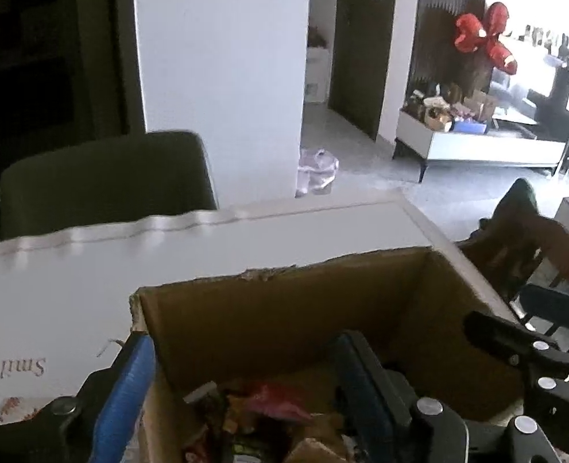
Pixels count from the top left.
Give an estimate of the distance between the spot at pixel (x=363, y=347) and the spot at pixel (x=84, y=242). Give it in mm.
roughly 484 millimetres
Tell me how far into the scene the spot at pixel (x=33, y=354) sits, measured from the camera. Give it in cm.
roughly 30.6 centimetres
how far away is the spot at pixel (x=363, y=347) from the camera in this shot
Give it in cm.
roughly 10.4 centimetres
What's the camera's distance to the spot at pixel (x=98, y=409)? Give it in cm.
roughly 6.8 centimetres
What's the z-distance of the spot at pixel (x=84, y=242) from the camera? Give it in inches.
roughly 18.3 inches
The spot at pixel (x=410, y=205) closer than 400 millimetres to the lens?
no
